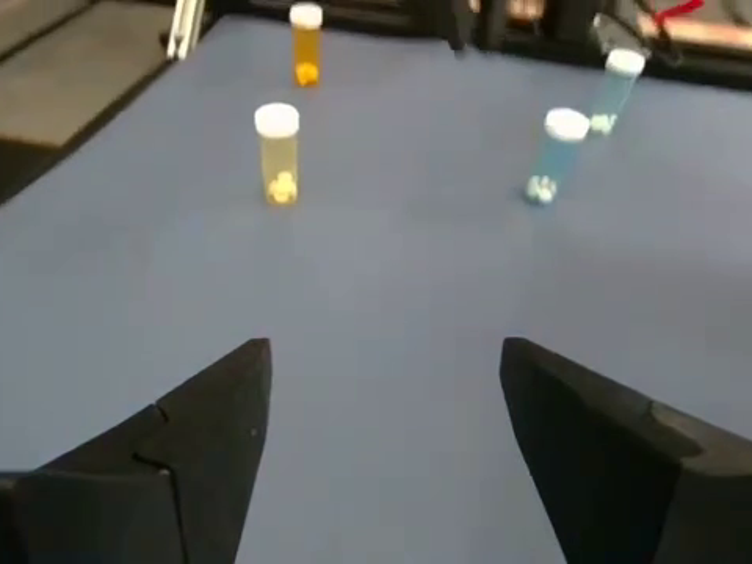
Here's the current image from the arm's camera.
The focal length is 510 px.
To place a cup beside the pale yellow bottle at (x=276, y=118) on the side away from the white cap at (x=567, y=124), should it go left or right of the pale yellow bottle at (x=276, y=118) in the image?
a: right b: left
b
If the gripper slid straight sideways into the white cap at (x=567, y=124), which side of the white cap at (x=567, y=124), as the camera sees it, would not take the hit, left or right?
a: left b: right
b
